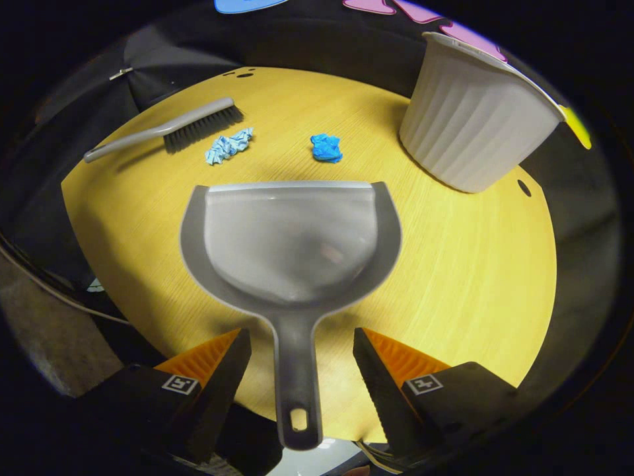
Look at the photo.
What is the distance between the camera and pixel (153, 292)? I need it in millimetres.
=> Around 176 mm
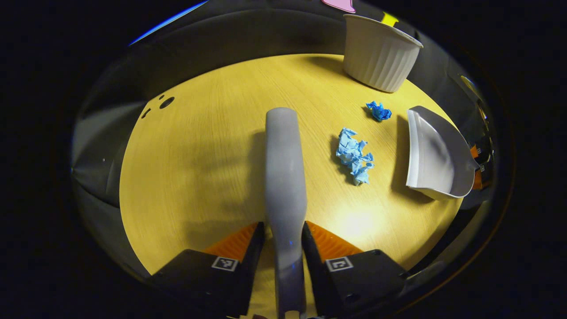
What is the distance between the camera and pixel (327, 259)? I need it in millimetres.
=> Around 70 mm
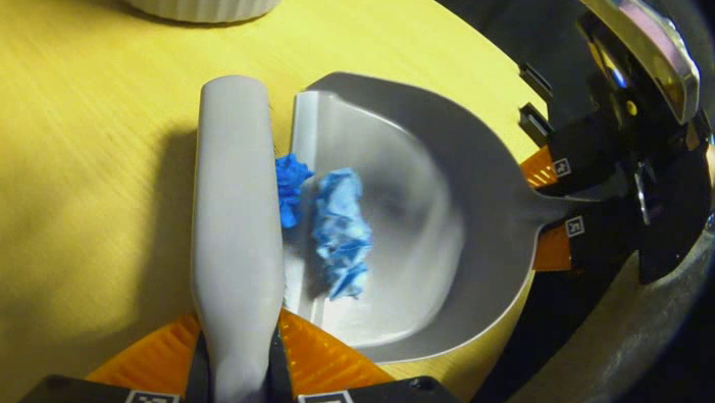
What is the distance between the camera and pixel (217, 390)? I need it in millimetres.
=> Around 81 mm
